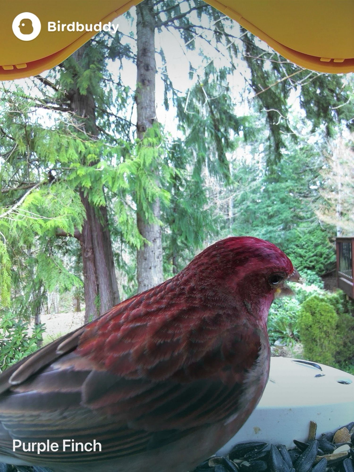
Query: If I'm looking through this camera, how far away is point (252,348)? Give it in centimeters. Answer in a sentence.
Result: Its depth is about 9.8 cm.
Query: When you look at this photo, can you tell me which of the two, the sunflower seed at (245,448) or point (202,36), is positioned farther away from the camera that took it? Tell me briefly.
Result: Looks like point (202,36).
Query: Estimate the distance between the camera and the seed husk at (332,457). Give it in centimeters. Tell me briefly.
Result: Roughly 11.9 cm.
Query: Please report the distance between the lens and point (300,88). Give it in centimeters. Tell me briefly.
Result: Somewhere near 15.1 cm.
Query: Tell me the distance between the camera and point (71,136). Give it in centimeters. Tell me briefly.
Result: Roughly 14.7 cm.
